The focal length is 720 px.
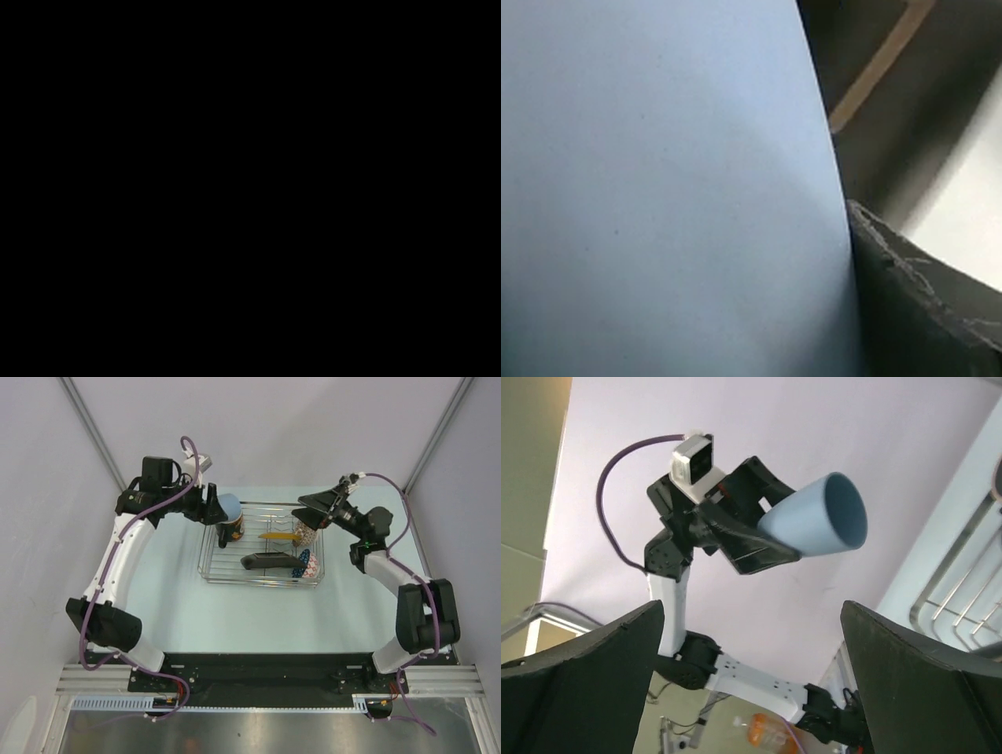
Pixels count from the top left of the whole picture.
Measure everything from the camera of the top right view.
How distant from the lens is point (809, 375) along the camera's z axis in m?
0.105

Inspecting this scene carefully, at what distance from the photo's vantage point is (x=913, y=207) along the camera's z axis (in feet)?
1.060

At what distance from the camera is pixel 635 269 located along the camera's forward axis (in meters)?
0.100

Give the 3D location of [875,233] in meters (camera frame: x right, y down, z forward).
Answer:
(0.021, 0.007, 0.127)

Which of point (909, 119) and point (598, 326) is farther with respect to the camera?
point (909, 119)

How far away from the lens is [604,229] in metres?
0.101

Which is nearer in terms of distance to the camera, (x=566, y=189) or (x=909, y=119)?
(x=566, y=189)

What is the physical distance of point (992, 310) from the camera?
0.311 ft

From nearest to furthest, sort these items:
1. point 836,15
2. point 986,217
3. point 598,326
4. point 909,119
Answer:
point 598,326 < point 909,119 < point 836,15 < point 986,217

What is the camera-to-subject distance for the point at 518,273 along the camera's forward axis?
4.08 inches

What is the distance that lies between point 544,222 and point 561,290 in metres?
0.011

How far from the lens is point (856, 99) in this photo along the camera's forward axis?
33.8 cm

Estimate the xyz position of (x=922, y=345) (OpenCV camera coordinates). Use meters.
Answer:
(0.023, 0.021, 0.103)

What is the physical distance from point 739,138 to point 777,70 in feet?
0.055

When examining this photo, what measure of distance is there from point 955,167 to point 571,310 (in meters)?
0.480

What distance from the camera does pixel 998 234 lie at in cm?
55.9

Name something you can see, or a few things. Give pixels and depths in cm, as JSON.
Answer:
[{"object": "cup", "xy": [655, 218], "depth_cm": 10.2}]

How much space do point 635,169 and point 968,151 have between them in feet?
1.580
